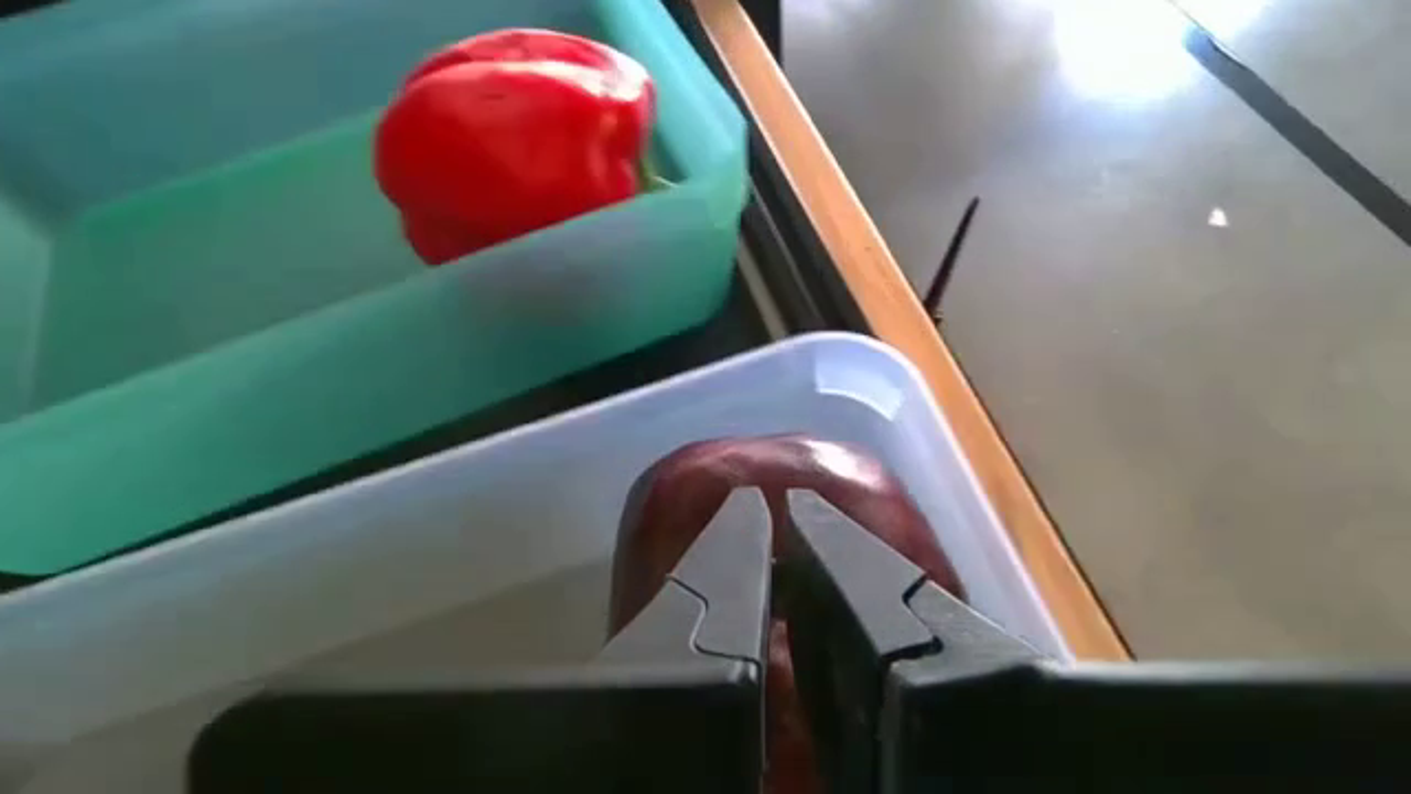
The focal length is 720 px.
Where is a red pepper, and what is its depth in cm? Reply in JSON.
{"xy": [516, 122], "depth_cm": 19.3}
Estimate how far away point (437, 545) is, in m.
0.169
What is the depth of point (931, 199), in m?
1.447
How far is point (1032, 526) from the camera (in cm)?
18.6
